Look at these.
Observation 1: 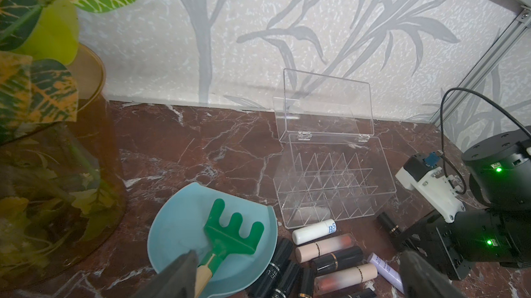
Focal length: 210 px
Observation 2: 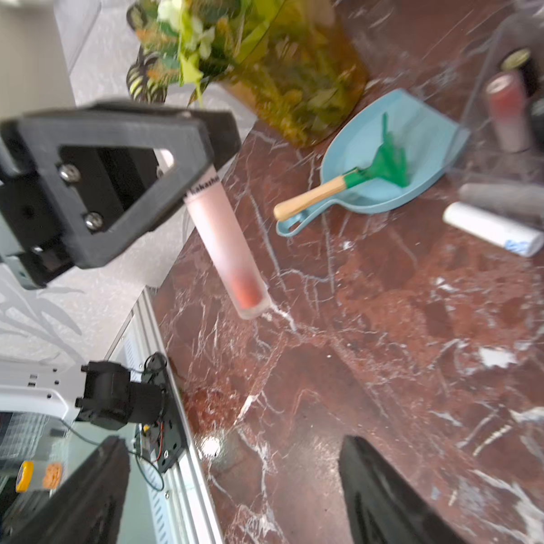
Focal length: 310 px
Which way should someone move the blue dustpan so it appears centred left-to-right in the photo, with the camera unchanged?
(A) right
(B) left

B

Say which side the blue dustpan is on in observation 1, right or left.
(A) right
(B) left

B

